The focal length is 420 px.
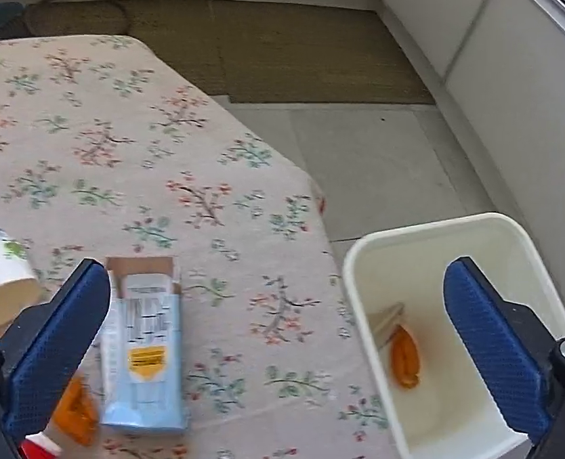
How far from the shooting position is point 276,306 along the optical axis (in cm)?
31.3

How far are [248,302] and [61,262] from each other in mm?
146

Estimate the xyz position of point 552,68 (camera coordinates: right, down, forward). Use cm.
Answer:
(43.6, -23.5, 53.1)

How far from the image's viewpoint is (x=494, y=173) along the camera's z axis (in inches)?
29.22

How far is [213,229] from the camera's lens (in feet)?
1.102

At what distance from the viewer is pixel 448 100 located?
848 mm

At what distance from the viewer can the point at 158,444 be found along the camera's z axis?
0.804 ft

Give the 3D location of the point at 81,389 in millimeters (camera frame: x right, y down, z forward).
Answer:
(-128, 110, 238)

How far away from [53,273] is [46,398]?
242 millimetres

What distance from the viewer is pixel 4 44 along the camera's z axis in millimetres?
367

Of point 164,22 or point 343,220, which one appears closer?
point 343,220

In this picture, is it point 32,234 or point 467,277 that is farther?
point 32,234

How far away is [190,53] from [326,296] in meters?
0.698

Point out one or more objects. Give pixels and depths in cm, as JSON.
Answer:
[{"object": "brown mat", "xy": [293, 51], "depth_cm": 89.7}, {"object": "floral tablecloth", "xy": [116, 140], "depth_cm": 35.7}, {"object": "light-blue carton", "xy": [143, 357], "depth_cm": 24.8}, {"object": "orange scrap", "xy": [76, 411], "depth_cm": 22.1}]

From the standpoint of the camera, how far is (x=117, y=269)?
26.7 centimetres

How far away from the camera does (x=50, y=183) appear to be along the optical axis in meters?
0.318

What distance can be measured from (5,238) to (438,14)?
2.896 ft

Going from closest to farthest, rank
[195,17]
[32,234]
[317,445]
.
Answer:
[317,445] → [32,234] → [195,17]
